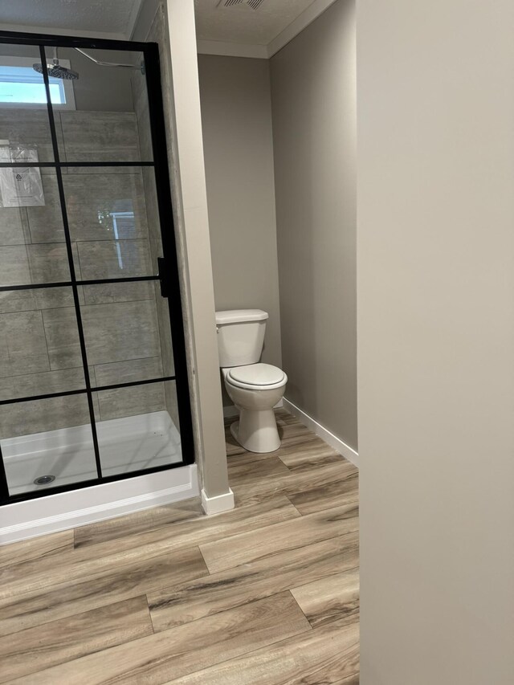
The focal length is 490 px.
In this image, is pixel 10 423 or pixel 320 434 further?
pixel 320 434

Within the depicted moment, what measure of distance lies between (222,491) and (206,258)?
1.14 meters

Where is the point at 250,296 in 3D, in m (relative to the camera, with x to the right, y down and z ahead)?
(-0.04, -0.33, 3.53)

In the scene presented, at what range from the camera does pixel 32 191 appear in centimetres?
222

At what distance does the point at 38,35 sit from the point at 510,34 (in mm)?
2059

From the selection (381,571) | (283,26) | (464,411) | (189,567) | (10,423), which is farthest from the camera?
(283,26)

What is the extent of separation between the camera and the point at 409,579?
1017mm

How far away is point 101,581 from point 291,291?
2107 mm

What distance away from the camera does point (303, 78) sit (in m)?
2.87

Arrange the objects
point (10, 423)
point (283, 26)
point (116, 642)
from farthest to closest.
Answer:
point (283, 26)
point (10, 423)
point (116, 642)

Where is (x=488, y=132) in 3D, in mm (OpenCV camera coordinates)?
(330, -299, 699)

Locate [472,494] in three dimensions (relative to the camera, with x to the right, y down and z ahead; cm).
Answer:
(36, 25, 81)

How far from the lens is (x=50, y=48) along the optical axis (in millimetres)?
2092

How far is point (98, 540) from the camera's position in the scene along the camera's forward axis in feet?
7.39

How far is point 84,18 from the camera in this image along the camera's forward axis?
264 centimetres

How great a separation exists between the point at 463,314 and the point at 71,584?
1911 millimetres

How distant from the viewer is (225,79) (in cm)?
319

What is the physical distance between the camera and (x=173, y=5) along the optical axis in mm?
1952

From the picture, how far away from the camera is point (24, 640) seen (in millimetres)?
1717

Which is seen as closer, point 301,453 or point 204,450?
point 204,450

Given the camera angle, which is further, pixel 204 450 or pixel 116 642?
pixel 204 450

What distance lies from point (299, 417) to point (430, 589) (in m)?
2.54

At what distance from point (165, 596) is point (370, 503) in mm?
1158
